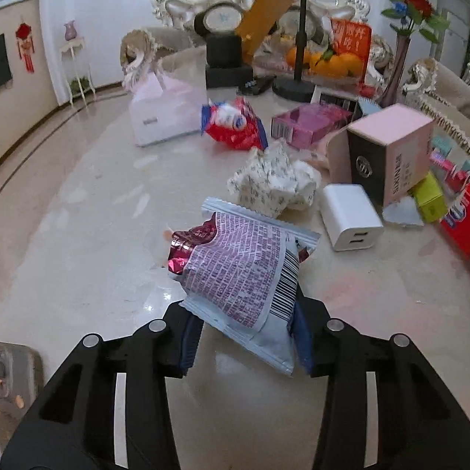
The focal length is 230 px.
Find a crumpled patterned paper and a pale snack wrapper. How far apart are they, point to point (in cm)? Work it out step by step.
Crumpled patterned paper: pixel (271, 180), depth ≈ 14.6 cm
Pale snack wrapper: pixel (245, 269), depth ≈ 9.1 cm
Difference in the image plane ≈ 5.1 cm
Depth difference = 14.6 - 9.1 = 5.5 cm
Total distance = √(difference in the image plane² + depth difference²) = √(5.1² + 5.5²) = 7.5 cm
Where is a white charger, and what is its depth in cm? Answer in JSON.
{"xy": [351, 215], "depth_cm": 14.6}
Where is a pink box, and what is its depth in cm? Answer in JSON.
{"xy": [394, 151], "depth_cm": 13.3}
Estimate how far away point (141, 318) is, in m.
0.123
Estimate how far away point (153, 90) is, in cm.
22.1
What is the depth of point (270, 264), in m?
0.095
